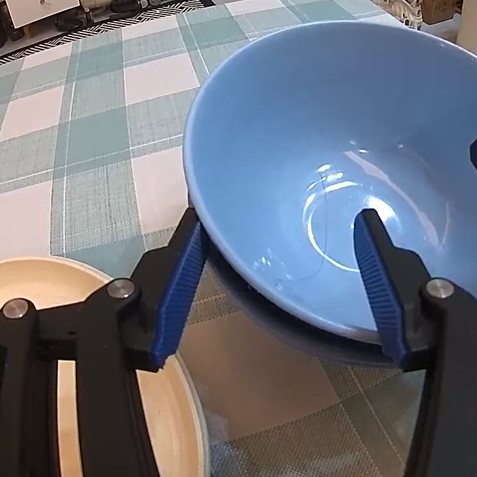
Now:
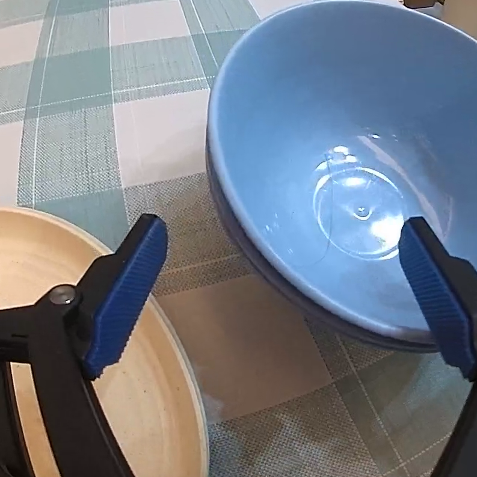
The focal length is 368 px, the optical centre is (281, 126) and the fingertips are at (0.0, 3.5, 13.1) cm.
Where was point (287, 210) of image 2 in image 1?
[278, 230]
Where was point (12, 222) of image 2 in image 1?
[43, 270]
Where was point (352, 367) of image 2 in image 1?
[359, 387]
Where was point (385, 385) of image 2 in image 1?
[393, 403]
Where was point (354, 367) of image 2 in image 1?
[361, 387]
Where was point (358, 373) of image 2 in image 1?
[365, 392]
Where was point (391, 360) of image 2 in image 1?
[398, 379]
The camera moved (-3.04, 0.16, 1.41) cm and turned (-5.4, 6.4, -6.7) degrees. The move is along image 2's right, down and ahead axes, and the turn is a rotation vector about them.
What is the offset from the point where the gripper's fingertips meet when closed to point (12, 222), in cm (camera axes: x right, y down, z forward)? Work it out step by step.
Same point in image 1: (43, 270)
Lens distortion: too large to triangulate
Depth by eye ≈ 16.6 cm
Right of the camera ≈ -15.6 cm
Down from the camera ≈ 5.6 cm
Offset = (right, down, depth) - fingertips = (-15.6, 5.6, 16.6) - (0.0, 3.5, 13.1) = (-15.6, 2.1, 3.5) cm
If I closed now, would that point be between the fingertips? no
